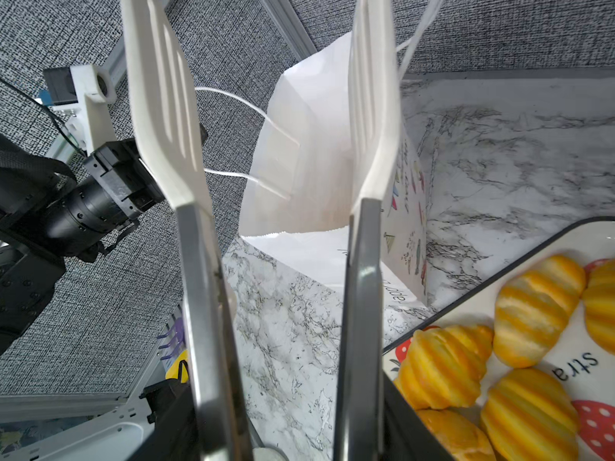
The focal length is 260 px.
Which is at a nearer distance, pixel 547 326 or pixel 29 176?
pixel 29 176

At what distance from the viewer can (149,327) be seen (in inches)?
27.30

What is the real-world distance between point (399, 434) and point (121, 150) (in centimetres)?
28.8

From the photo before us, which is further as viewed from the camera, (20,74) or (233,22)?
(233,22)

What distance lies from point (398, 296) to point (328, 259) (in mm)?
137

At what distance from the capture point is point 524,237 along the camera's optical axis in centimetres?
35.4

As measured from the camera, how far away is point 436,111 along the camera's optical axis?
0.49m

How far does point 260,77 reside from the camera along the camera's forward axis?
0.66 metres

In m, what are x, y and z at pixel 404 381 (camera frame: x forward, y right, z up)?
(0.332, 0.118, -0.174)

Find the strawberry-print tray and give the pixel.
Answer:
(614, 239)

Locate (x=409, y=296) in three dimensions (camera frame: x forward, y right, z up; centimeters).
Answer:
(33.8, 12.9, -7.8)

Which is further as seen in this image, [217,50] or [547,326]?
[217,50]

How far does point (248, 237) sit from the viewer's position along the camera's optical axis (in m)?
0.23

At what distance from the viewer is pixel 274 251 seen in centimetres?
26.2

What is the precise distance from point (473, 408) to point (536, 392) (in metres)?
0.07

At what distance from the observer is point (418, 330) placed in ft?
1.15

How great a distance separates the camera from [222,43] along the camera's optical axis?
0.58m

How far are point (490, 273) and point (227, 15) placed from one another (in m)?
0.70
